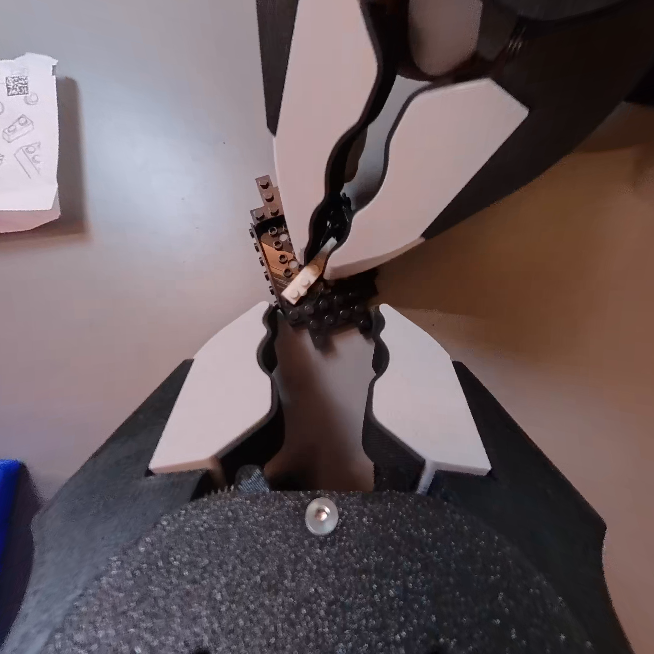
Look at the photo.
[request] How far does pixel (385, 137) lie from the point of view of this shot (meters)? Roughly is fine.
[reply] The camera is 0.16 m from pixel (385, 137).
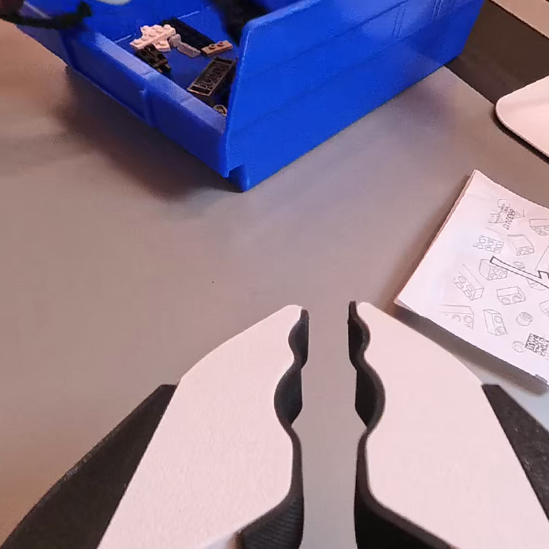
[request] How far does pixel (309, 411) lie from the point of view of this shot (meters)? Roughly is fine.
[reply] The camera is 0.21 m from pixel (309, 411).
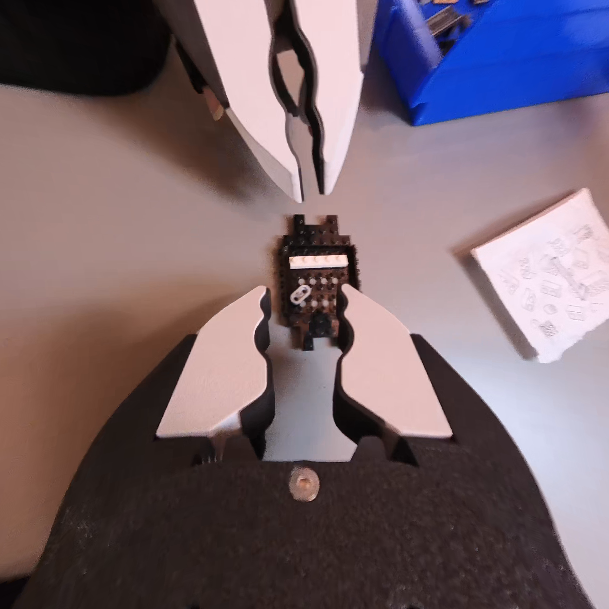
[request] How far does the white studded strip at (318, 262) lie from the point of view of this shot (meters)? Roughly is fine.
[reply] The camera is 0.18 m from the white studded strip at (318, 262).
